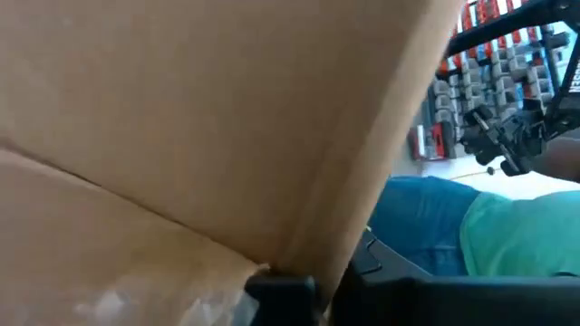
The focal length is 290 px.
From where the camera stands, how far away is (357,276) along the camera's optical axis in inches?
2.45

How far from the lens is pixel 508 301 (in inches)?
1.37

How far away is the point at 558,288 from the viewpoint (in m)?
0.03

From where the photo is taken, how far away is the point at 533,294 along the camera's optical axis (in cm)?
3.4

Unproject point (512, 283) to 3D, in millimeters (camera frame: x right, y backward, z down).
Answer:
(26, -34, 14)

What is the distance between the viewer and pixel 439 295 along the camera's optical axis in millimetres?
35

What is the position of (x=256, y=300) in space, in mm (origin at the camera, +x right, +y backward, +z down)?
(-4, -35, 16)

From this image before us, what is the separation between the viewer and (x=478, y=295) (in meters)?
0.04

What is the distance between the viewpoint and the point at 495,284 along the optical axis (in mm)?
34

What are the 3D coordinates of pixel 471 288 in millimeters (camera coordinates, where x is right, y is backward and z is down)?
(21, -34, 14)

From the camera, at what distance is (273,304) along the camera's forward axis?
35 mm

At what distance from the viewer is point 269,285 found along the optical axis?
0.112ft
